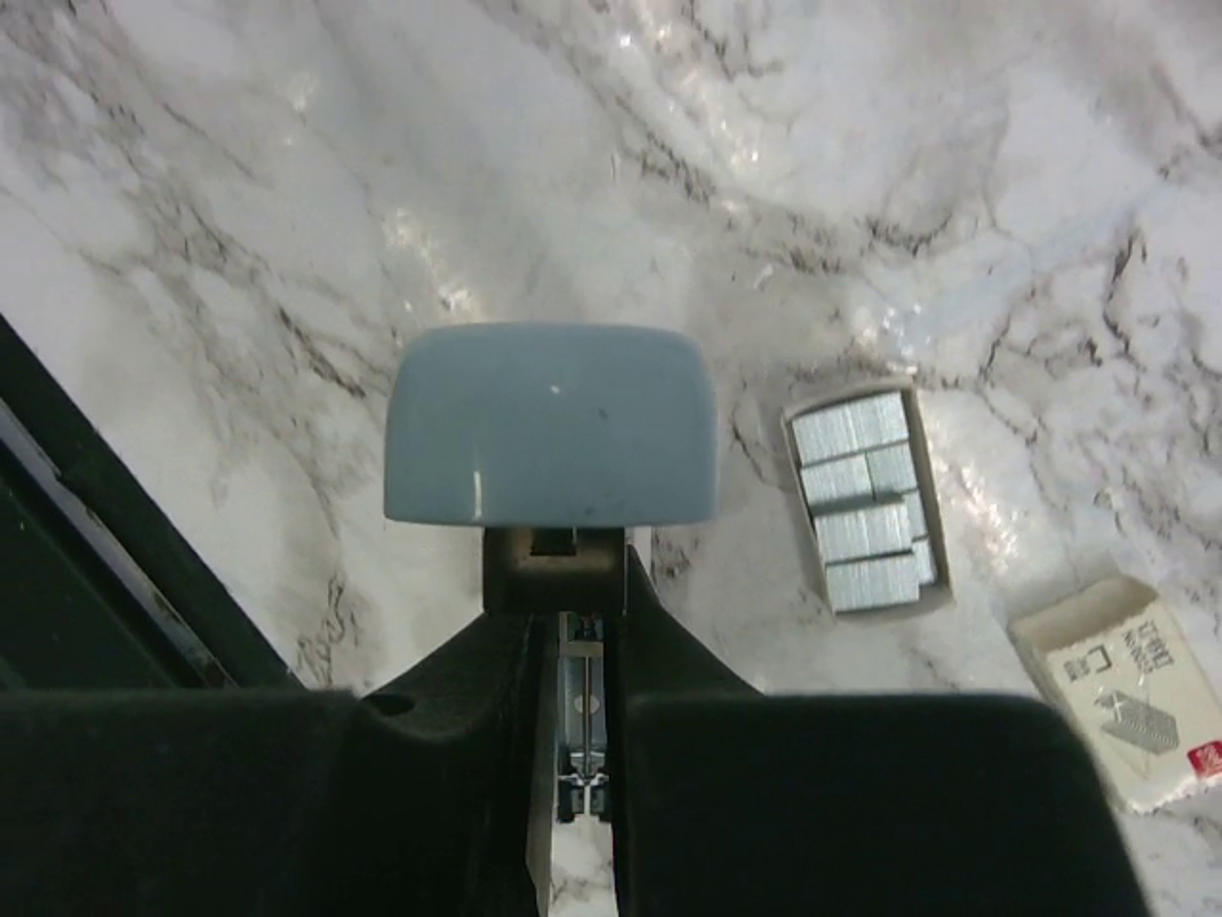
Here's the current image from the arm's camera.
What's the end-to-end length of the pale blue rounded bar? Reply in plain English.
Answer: Approximately 4.3 centimeters.
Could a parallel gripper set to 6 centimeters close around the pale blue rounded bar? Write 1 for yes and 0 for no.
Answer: 1
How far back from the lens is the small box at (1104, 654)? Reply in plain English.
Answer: It's about 17.6 centimeters away.
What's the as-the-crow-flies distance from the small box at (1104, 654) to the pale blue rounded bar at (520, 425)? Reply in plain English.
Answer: Somewhere around 16.0 centimeters.
